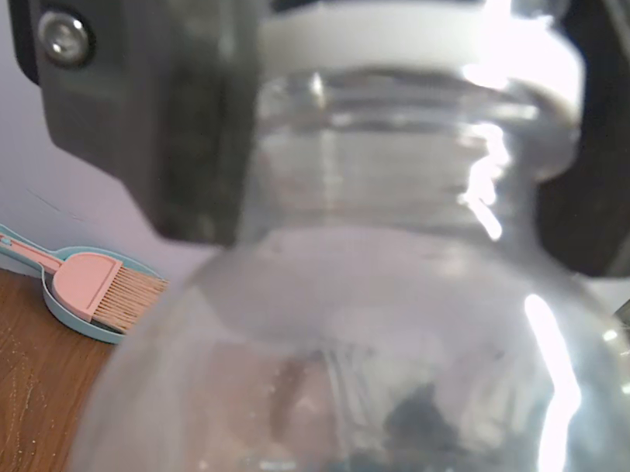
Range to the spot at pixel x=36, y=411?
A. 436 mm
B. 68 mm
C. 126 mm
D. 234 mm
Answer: A
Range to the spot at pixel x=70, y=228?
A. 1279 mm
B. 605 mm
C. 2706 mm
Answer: B
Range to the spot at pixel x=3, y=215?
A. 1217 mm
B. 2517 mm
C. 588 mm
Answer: C
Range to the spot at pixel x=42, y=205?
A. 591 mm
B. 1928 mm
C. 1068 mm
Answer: A
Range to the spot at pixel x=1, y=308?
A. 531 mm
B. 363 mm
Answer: A
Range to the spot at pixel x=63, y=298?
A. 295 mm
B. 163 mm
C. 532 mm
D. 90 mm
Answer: C
